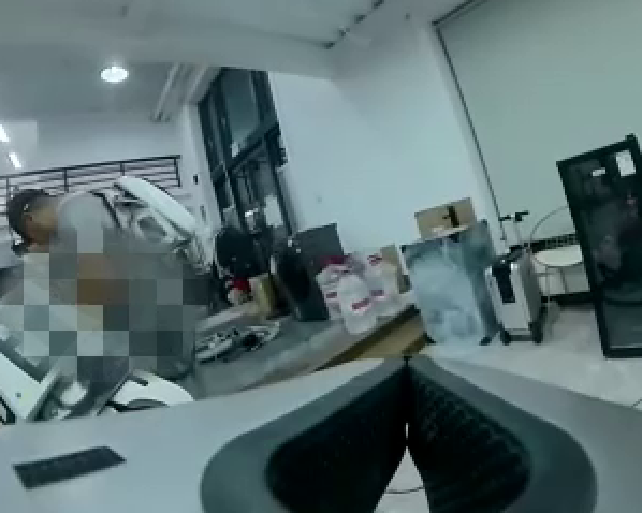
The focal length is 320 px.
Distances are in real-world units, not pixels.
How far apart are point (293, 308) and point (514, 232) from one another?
232.9 cm

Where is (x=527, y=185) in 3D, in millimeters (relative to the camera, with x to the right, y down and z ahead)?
(1594, -525, 2139)

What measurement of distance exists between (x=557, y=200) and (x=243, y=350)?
2.851 meters

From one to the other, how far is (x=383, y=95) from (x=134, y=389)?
9.967ft

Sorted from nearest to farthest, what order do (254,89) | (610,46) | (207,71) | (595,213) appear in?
(595,213)
(610,46)
(254,89)
(207,71)

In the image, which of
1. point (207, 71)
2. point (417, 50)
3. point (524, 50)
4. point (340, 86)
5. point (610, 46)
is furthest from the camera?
point (207, 71)

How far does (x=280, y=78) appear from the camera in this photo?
3894mm

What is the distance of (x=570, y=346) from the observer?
1.503 m

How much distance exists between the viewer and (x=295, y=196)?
4.413 meters

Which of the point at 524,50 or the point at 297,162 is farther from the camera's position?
the point at 297,162

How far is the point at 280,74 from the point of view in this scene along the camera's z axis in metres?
3.872

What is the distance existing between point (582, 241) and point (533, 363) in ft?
2.532

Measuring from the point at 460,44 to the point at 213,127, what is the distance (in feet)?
19.003

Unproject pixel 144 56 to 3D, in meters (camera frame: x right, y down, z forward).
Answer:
(-1.415, -1.422, 2.144)

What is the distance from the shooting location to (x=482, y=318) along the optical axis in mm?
1994

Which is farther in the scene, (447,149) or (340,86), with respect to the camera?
(340,86)

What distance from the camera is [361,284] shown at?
2741mm

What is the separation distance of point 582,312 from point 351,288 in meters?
1.780

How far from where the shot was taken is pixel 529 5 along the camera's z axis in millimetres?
1653

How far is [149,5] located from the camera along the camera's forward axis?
1.677 meters

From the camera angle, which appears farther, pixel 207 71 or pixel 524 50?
pixel 207 71

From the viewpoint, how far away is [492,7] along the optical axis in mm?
1875

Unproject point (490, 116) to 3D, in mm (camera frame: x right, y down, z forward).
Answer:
(1347, -1125, 2208)
